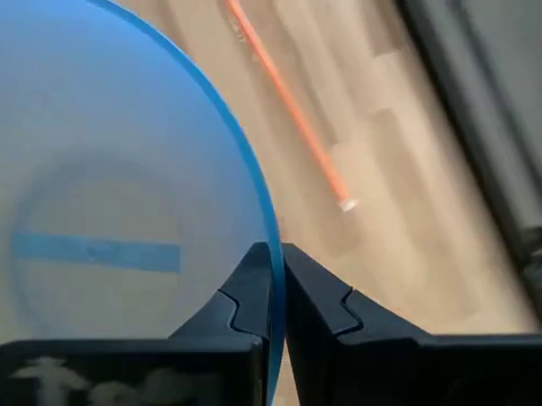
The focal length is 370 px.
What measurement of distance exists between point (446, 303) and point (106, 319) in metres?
0.324

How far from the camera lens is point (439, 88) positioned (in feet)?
1.287

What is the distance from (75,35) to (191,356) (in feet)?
0.410

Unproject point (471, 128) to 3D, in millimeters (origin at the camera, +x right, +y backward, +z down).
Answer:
(205, -389, -77)

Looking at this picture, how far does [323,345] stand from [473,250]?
37.1 cm

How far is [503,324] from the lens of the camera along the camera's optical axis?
0.382 m

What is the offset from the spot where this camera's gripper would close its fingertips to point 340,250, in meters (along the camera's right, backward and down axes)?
(0.060, -0.234, 0.026)

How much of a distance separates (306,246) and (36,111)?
245 mm

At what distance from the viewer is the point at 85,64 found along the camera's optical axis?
12.4 centimetres

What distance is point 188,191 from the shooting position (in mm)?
140

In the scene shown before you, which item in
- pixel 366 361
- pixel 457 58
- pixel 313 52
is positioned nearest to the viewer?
pixel 366 361

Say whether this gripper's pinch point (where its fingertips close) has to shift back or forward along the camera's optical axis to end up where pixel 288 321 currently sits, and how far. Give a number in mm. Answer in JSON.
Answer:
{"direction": "back", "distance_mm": 17}

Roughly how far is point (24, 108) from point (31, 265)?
0.069 metres

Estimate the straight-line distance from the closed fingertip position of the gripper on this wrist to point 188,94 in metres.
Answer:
0.064

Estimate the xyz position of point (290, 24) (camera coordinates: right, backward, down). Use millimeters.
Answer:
(19, -360, -175)

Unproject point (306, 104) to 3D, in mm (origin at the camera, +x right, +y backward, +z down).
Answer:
(33, -353, -94)

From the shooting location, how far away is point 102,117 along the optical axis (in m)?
0.136

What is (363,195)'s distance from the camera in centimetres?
35.7

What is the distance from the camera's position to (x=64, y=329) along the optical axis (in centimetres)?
15.7

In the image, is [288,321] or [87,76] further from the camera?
[87,76]

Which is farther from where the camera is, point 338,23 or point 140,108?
point 338,23

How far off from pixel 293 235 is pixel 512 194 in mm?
240

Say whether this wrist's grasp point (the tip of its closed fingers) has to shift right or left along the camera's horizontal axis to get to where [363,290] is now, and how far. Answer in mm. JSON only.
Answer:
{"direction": "right", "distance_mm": 81}

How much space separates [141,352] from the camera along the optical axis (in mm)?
34

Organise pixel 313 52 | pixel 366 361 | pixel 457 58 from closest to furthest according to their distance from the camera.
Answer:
pixel 366 361 < pixel 313 52 < pixel 457 58

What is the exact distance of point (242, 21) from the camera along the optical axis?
1.133ft

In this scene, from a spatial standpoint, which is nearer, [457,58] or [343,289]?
[343,289]
